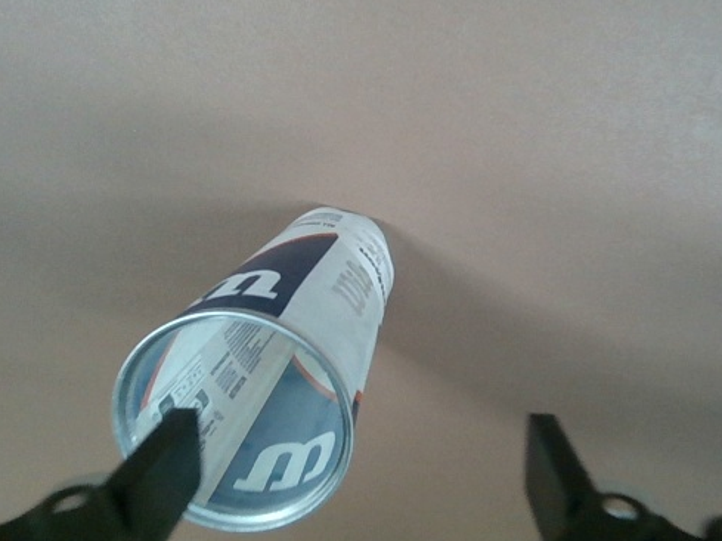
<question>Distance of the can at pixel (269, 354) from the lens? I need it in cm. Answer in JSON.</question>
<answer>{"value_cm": 25.5}</answer>
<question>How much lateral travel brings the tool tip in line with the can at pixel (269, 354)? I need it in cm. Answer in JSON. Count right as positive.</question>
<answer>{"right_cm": -4.8}</answer>
